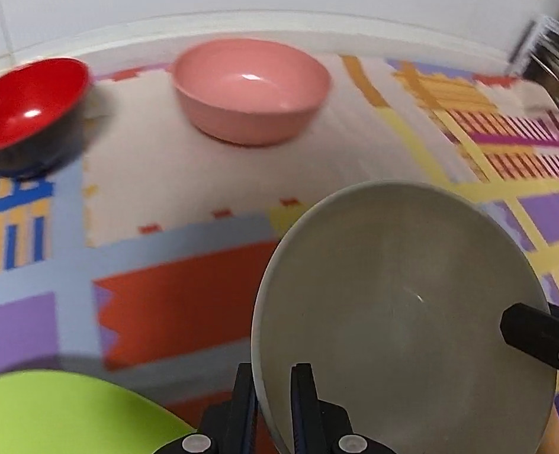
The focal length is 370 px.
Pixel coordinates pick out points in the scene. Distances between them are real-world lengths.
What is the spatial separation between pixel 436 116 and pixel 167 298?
1.149 feet

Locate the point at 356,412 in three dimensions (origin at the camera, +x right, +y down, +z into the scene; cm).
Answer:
(3.4, 7.9, 14.0)

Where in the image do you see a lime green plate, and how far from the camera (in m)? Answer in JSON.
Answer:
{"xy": [1, 448], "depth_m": 0.120}

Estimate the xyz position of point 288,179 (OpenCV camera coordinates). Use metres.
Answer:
(0.007, -0.036, 0.275)

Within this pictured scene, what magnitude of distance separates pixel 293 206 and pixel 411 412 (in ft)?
0.528

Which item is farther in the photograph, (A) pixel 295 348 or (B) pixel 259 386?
(A) pixel 295 348

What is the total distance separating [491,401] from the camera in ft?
0.422

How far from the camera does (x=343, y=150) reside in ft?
1.011

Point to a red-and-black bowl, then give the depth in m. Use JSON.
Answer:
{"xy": [22, 117], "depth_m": 0.246}

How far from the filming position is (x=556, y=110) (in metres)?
0.437

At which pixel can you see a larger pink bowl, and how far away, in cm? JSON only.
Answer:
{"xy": [253, 84], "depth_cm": 31.6}

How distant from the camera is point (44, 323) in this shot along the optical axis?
179 mm

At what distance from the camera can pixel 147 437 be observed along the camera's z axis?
13.5 centimetres

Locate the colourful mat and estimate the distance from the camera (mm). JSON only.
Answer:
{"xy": [185, 289], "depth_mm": 208}

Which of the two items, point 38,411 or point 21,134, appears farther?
point 21,134

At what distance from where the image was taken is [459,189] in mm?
310

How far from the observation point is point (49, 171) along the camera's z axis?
248 mm

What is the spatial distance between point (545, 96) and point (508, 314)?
0.527 m

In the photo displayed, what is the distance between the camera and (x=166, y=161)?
0.878 ft

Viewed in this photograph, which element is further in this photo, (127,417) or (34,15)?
(34,15)

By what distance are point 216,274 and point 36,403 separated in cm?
12.9

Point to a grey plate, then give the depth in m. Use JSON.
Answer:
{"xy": [404, 318], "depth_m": 0.161}
